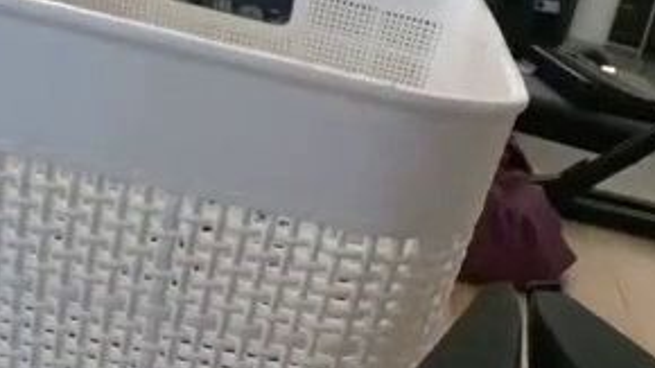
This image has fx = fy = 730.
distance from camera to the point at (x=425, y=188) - 12.5 cm
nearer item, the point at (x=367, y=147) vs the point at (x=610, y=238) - The point at (x=367, y=147)
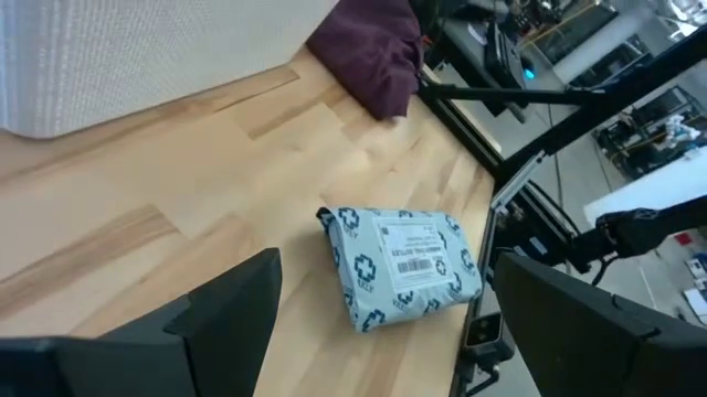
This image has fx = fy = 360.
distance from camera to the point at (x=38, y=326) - 20.2 cm
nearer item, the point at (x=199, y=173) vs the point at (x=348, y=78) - The point at (x=199, y=173)
